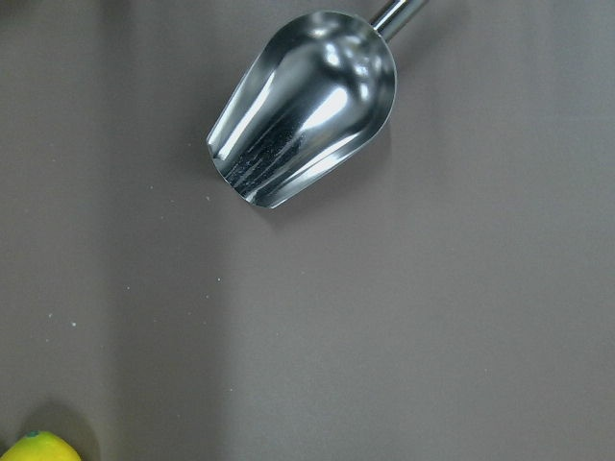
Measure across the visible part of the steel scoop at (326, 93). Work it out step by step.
True span ≈ 9.6 cm
Endpoints: (264, 48), (377, 131)
Span in the image = √((377 - 264)² + (131 - 48)²) = 140 px
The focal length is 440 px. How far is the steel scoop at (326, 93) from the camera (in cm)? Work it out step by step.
Distance from the camera = focal length × true span / span in the image = 440 × 9.6 / 140 = 30.2 cm
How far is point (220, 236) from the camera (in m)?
0.34
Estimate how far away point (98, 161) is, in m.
0.34
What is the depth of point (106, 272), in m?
0.34
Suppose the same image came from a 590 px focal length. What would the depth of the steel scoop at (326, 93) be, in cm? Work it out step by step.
Distance from the camera = focal length × true span / span in the image = 590 × 9.6 / 140 = 40.5 cm
